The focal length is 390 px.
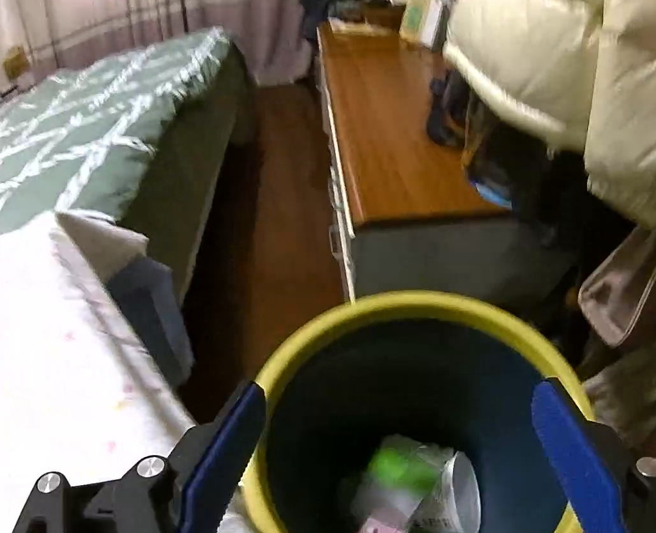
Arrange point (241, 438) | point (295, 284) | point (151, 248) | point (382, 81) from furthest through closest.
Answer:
point (295, 284) > point (382, 81) > point (151, 248) > point (241, 438)

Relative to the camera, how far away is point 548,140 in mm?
282

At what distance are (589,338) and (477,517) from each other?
362 millimetres

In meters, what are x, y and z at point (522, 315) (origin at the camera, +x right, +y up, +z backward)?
(0.373, -0.094, -0.691)

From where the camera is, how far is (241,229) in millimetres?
1549

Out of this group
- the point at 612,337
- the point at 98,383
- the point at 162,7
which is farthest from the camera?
the point at 162,7

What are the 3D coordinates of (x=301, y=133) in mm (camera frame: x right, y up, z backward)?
(-163, 727, -2078)

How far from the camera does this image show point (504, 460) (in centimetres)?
29.1

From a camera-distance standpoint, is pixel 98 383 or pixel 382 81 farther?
pixel 382 81

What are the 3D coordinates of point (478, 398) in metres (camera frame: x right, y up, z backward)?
(0.129, -0.116, -0.314)

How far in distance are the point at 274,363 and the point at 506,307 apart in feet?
1.95

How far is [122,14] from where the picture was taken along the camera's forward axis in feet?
6.80

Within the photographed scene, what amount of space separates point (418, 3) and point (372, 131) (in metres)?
0.91

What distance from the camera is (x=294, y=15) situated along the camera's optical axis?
2.27 metres

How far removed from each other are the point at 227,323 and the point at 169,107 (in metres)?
0.68

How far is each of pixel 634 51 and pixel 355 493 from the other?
0.46 meters

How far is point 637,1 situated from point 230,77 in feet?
5.58

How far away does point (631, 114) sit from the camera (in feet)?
0.61

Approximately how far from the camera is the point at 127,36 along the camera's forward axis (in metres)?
2.19

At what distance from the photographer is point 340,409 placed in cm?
31.7

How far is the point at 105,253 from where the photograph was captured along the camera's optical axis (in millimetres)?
359

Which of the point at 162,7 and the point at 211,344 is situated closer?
the point at 211,344

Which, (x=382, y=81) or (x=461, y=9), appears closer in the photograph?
(x=461, y=9)
